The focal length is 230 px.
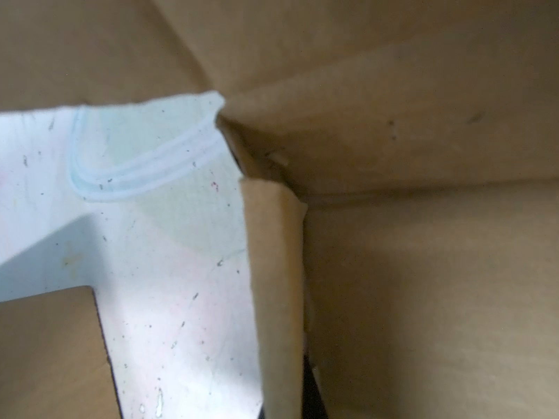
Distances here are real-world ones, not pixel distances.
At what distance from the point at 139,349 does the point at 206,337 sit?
0.052 metres

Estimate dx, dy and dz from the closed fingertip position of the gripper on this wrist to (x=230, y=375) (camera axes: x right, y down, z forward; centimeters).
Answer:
(-2.7, 1.7, 1.9)

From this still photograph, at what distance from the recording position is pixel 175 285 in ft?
0.410

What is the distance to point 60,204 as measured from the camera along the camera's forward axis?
17.1 centimetres

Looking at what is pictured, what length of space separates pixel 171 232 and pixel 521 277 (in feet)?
0.470

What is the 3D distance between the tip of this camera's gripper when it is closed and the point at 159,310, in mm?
80

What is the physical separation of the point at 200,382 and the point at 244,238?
0.245 ft

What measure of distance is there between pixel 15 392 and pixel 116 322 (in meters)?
0.045

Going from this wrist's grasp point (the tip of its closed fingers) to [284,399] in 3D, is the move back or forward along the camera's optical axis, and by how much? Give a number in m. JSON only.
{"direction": "back", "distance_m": 0.028}

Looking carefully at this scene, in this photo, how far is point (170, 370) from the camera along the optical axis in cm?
12.5

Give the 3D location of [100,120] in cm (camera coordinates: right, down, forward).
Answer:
(-10.8, -5.0, 15.2)

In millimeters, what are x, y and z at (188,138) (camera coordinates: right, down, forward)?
(-45, -32, 123)

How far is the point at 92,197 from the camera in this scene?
0.509 ft

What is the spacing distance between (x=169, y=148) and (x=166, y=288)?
70 mm

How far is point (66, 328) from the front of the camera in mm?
133

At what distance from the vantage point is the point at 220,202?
4.46 inches

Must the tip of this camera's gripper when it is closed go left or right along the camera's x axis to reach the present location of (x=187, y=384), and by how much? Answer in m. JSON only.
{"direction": "left", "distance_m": 0.052}

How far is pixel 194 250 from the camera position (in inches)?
4.72

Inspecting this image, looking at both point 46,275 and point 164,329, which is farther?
point 46,275

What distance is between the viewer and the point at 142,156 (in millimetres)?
137

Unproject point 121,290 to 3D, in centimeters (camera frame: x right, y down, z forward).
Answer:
(-9.4, 4.6, 14.2)

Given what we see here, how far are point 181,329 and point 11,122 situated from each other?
21.4 centimetres

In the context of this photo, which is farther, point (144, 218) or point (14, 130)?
point (14, 130)

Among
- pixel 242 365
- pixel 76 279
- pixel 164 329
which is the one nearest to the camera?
pixel 242 365

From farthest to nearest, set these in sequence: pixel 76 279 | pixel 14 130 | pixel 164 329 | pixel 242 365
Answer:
pixel 14 130 > pixel 76 279 > pixel 164 329 > pixel 242 365

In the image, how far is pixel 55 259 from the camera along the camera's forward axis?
17.3 cm

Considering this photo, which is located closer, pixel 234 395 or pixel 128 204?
pixel 234 395
